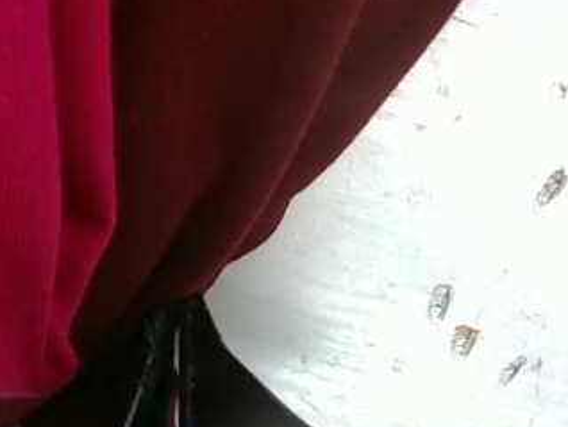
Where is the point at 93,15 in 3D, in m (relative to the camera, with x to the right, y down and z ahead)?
(-0.029, -0.030, 0.104)

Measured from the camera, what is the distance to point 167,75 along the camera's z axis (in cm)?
11.8

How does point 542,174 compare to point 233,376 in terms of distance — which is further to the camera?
point 542,174

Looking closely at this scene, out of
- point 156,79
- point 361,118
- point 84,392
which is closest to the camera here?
point 84,392

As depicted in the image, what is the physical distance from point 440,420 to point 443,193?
0.173 feet

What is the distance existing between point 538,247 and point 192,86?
0.082m

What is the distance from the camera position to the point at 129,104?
0.117m

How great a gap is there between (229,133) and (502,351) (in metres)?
0.080

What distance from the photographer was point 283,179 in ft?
0.466

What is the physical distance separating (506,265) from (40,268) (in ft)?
0.323

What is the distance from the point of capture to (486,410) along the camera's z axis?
16.2 centimetres

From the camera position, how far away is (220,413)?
0.278 ft

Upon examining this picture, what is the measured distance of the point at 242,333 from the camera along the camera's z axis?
152 millimetres

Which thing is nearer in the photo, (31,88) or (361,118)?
(31,88)

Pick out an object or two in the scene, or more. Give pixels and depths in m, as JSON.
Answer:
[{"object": "dark maroon t-shirt", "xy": [270, 24], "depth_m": 0.120}]

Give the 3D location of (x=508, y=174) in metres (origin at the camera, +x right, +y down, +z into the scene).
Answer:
(0.046, -0.008, 0.149)

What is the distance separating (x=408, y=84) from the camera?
14.2 centimetres

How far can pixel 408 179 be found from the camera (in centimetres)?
14.7
